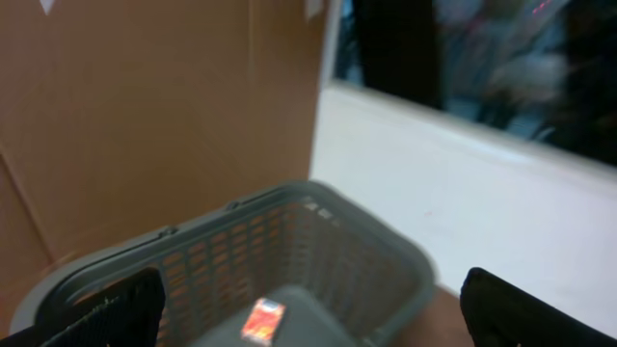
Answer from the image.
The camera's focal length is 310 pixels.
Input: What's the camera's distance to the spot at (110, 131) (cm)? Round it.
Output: 46 cm
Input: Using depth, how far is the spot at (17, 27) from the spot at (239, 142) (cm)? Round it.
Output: 38 cm
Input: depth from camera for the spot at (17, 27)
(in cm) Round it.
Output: 35 cm
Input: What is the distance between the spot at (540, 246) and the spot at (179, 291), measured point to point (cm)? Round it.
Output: 63 cm
